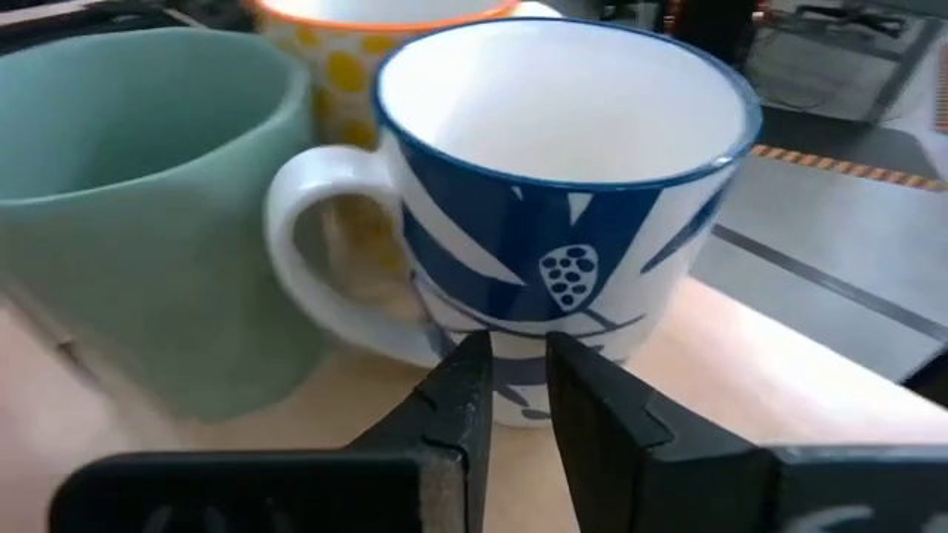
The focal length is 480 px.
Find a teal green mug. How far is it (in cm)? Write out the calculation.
Position in the image: (156, 119)
Endpoints: (148, 31), (166, 402)
Apparent size = √((166 − 148)² + (402 − 31)²) = 371 px
True size ≈ 11.2 cm
Depth = focal length × true size / apparent size = 480 × 11.2 / 371 = 14.5 cm
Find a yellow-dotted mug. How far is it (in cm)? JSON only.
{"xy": [341, 34], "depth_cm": 12.7}
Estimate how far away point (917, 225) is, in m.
1.745
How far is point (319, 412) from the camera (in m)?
0.166
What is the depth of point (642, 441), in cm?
6.3
